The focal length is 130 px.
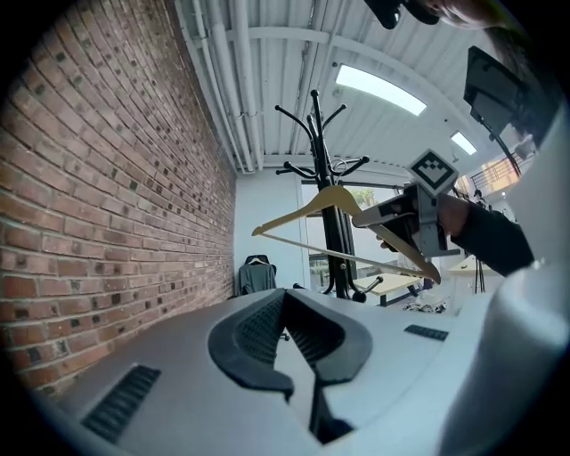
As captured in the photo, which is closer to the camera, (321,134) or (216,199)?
(321,134)

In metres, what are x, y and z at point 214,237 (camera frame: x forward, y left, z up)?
(1.287, 0.730, -0.106)

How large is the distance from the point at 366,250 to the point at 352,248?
1.154 feet

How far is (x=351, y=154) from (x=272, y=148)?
1589mm

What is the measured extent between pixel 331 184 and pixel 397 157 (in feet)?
11.437

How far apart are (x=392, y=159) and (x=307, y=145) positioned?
83.69 inches

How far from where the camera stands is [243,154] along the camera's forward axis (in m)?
1.847

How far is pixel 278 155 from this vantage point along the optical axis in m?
2.334

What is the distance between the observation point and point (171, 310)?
0.568 m

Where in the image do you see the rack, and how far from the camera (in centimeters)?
[322,178], 38.0 centimeters

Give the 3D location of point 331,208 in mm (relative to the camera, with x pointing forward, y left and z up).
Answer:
(341, -122, 48)

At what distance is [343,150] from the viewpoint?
2.275m

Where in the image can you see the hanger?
(294, 214)

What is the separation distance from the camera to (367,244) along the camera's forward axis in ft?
7.992

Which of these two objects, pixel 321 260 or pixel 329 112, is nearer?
pixel 329 112

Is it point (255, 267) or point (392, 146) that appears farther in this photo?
point (392, 146)

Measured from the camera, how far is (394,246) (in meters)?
0.194

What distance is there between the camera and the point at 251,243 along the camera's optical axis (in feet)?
6.547

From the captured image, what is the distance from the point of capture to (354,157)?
2470 millimetres
